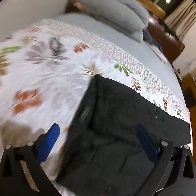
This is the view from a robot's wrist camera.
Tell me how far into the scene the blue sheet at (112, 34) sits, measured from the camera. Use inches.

24.9in

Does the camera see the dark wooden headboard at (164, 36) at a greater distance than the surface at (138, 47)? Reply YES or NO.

YES

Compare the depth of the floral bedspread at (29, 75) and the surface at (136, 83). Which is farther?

The surface at (136, 83)

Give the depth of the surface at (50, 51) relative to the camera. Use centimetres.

27.6cm

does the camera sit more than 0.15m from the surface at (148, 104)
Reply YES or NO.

YES

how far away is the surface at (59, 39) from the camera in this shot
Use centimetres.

33.0cm

